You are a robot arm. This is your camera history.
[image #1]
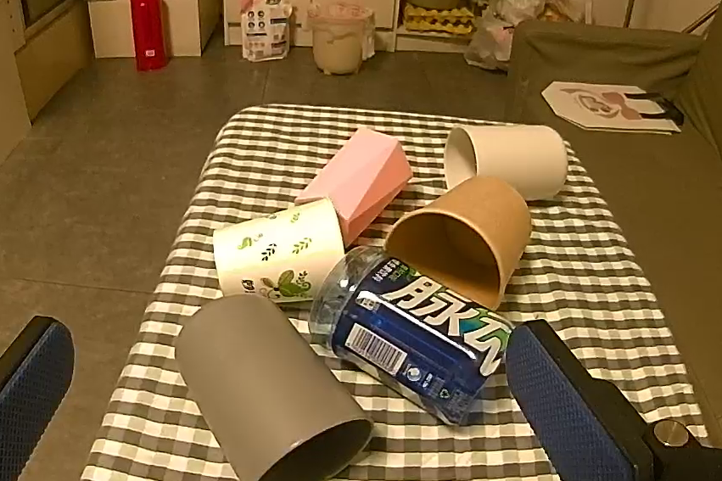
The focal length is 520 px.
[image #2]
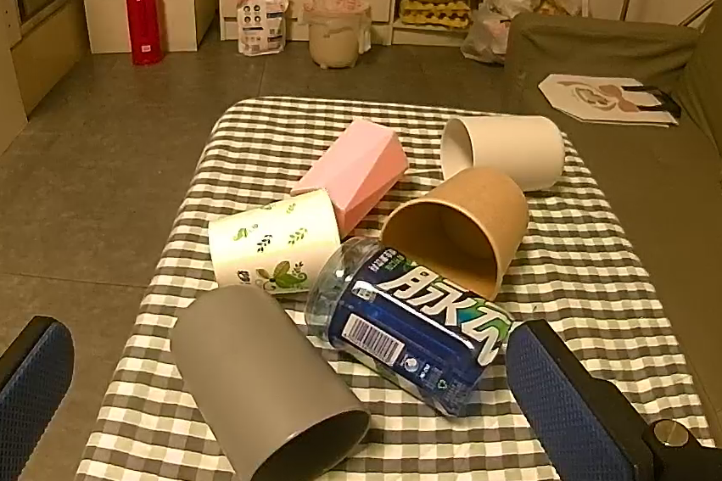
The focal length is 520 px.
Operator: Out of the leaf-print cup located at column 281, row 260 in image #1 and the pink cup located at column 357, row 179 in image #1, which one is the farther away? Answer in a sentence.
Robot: Between the leaf-print cup located at column 281, row 260 in image #1 and the pink cup located at column 357, row 179 in image #1, the object deeper in the scene is the pink cup.
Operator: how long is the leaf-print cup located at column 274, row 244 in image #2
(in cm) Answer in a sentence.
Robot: In the real world, the longest dimension of the leaf-print cup located at column 274, row 244 in image #2 is about 8.4 centimetres.
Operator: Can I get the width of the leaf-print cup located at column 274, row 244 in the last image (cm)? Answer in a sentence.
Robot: The real width of the leaf-print cup located at column 274, row 244 in the last image is roughly 5.9 centimetres.
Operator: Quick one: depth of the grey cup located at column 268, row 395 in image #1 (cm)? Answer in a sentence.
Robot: The camera depth at the grey cup located at column 268, row 395 in image #1 is 22.7 centimetres.
